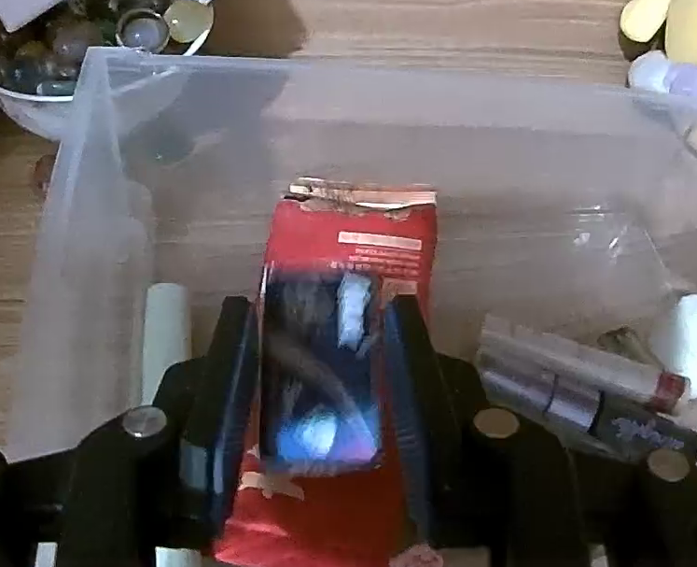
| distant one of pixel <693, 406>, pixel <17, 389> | Pixel <693, 406> |
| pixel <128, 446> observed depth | 7.4 cm |
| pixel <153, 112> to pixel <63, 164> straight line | 5.3 cm |
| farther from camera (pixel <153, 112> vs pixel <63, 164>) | Pixel <153, 112> |
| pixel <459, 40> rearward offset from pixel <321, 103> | 14.6 cm |
